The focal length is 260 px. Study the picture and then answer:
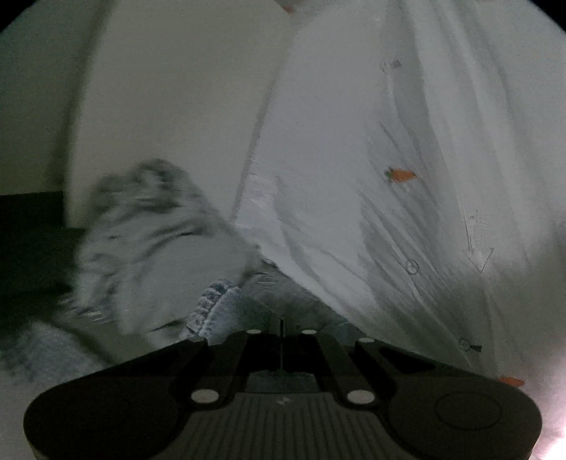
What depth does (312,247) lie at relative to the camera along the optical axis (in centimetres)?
55.9

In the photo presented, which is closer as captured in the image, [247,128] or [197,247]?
[197,247]

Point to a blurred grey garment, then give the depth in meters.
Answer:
[159, 247], 0.308 meters

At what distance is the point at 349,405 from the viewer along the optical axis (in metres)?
0.056

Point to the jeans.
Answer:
(215, 307)

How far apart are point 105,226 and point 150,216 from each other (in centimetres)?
7.0

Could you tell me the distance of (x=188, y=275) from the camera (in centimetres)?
32.6

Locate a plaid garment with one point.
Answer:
(38, 347)

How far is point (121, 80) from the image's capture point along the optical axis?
0.251 meters

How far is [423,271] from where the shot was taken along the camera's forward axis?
0.421 m

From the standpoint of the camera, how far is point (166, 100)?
32.2 cm

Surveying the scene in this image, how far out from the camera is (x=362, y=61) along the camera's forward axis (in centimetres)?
37.2

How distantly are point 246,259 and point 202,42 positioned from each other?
1.171 ft

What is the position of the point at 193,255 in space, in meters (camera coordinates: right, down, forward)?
(-0.111, 0.005, 0.338)

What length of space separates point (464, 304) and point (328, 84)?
46.6cm

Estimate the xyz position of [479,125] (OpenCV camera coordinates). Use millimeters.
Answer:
(317, -199, 292)

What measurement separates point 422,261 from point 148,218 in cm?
43.8

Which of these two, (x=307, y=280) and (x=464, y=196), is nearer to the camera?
(x=464, y=196)

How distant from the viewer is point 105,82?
0.236 m

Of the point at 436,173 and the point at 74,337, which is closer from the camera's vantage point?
the point at 74,337
